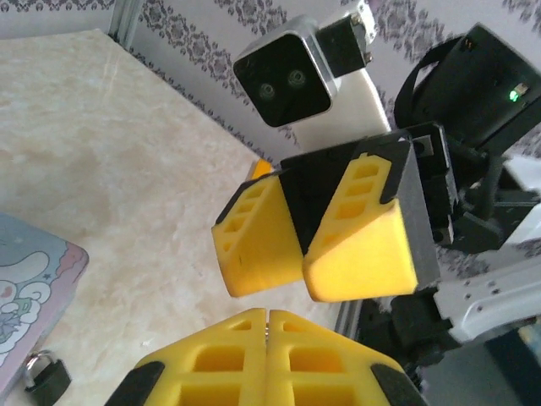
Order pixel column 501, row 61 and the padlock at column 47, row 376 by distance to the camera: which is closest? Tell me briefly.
Looks like pixel column 501, row 61.
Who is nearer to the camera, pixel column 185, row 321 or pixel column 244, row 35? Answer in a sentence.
Pixel column 185, row 321 is the nearer one.
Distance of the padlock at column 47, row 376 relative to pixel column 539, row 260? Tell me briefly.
Around 51.8 centimeters, point to point.
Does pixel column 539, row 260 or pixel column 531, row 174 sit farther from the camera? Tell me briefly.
Pixel column 539, row 260, by depth.
